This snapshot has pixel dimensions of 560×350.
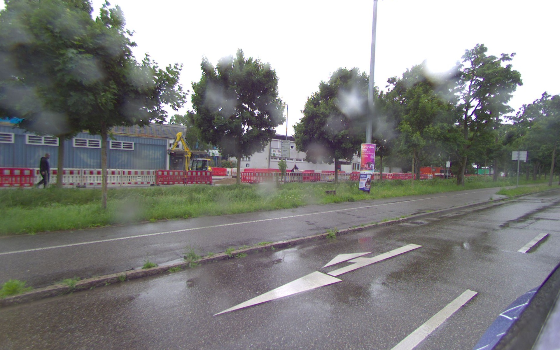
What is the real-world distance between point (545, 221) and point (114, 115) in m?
13.5

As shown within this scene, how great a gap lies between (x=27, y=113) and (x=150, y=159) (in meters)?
25.3

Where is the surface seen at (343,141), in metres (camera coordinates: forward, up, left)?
(23.61, 2.37, -5.49)

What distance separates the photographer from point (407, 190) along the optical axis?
18024 mm

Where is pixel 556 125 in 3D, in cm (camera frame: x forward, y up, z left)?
(3434, 529, -3324)

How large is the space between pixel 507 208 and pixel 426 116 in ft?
30.5

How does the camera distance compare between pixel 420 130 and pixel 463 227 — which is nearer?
pixel 463 227

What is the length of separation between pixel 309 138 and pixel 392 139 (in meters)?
13.1

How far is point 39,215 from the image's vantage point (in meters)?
6.87

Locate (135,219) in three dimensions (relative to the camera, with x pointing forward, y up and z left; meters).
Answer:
(7.37, -1.18, 3.59)

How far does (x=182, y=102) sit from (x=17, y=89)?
7.00m

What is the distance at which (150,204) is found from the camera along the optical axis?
30.4ft

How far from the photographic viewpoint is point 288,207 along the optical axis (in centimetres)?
1065

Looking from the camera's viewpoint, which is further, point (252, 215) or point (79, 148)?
point (79, 148)

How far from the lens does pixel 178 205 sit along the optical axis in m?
9.51

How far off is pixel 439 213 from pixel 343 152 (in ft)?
43.8

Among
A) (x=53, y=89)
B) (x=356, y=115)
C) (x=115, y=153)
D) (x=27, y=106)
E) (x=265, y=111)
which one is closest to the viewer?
(x=27, y=106)

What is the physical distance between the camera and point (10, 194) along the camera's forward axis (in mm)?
11193

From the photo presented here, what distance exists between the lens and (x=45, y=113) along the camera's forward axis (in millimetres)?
6403

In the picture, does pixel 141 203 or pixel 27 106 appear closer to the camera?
pixel 27 106

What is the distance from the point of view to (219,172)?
38.2m

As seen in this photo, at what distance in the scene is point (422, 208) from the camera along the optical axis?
11370mm

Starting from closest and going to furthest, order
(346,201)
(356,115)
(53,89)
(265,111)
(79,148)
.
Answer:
1. (53,89)
2. (346,201)
3. (265,111)
4. (356,115)
5. (79,148)
